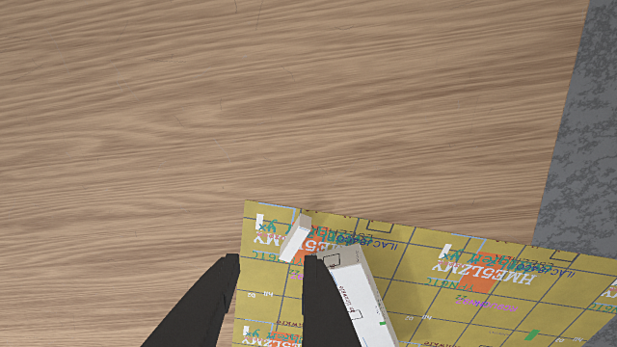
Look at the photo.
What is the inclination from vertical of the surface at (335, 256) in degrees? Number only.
0
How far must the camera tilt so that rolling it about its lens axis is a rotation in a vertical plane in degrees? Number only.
55
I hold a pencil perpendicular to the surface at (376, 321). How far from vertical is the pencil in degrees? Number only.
0
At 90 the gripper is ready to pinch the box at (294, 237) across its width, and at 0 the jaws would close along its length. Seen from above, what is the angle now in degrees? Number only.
66
